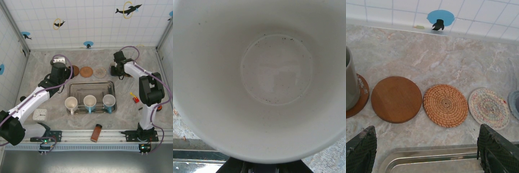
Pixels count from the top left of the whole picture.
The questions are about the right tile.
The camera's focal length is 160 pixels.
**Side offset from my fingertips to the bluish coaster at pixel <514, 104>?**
Something like 22.6 centimeters right.

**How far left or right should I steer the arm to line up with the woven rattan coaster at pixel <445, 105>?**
Close to 4.5 centimeters right.

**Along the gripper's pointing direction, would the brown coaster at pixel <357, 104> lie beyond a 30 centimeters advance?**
No.

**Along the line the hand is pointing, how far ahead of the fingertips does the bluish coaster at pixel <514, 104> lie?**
Roughly 25.7 centimeters.

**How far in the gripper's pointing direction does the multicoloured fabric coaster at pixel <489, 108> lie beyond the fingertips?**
23.5 centimeters.

